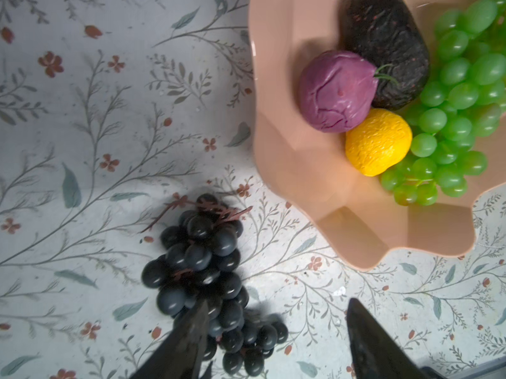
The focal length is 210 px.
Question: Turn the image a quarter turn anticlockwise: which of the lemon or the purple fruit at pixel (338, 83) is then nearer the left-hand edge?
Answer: the purple fruit

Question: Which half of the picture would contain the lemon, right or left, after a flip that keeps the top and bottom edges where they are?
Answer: left

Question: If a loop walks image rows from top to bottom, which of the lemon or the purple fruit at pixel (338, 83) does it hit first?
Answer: the purple fruit

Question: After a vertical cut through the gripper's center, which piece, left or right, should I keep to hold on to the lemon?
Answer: right

